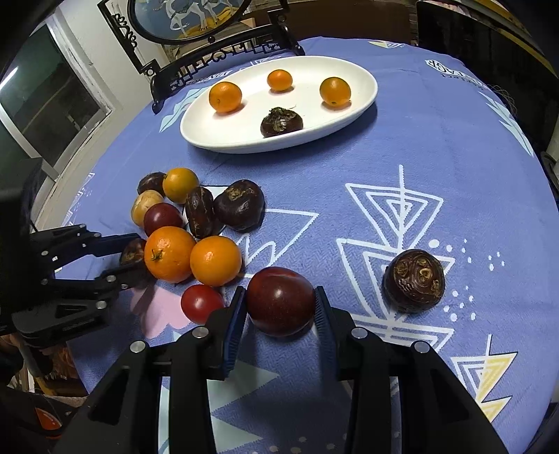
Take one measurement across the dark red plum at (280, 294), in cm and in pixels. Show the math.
True size ~ 3.9 cm
Edge pixels: (280, 266), (280, 337)
Apparent size = 337 - 266 = 71 px
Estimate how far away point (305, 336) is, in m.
0.123
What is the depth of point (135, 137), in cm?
36.3
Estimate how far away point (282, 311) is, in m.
0.103
